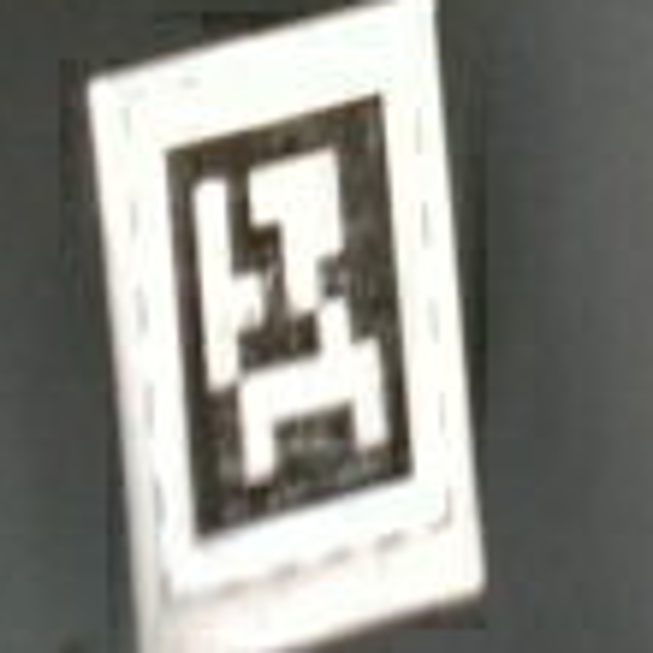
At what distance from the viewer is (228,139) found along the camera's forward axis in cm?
8.2

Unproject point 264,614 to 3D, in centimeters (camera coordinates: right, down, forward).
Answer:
(-0.5, 1.4, 8.4)

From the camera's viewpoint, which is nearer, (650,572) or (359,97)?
(359,97)

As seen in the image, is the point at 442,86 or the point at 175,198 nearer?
the point at 175,198

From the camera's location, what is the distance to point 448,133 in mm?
111

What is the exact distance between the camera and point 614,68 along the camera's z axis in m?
0.109

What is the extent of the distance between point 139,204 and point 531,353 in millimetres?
50

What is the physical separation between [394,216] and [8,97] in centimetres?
5.5

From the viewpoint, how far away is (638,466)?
110 millimetres

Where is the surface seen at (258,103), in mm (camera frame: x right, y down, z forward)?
(-6, -11, 82)

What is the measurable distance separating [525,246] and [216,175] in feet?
0.142

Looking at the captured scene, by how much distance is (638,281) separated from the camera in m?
0.109

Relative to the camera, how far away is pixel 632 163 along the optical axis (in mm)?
109

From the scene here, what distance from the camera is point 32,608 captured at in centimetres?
11.8

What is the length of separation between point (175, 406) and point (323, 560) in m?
0.015

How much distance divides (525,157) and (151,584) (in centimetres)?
5.2

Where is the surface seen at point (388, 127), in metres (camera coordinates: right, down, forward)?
(0.005, -0.010, 0.081)

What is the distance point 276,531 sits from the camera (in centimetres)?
8.4

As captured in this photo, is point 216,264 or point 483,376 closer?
point 216,264

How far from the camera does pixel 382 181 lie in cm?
8.2
